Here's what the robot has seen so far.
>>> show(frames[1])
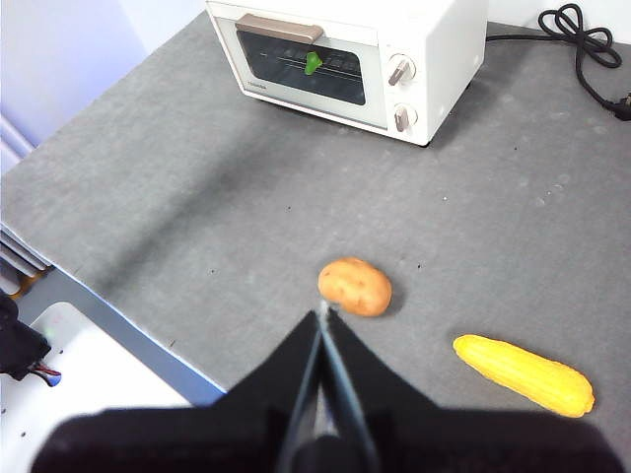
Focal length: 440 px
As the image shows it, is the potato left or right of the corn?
left
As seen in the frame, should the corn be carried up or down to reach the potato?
up
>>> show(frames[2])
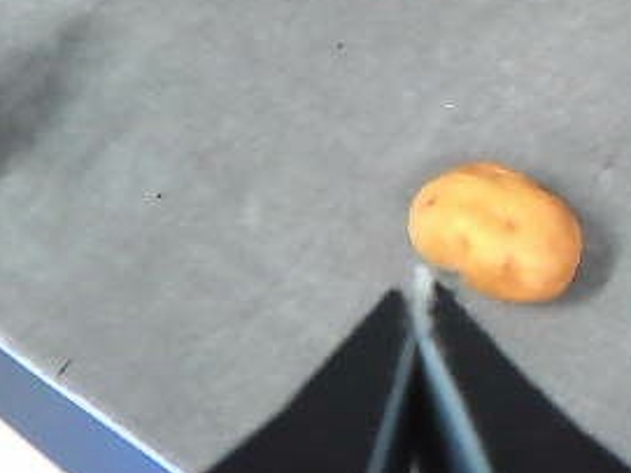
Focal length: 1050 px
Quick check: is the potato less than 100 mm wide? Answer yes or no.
yes
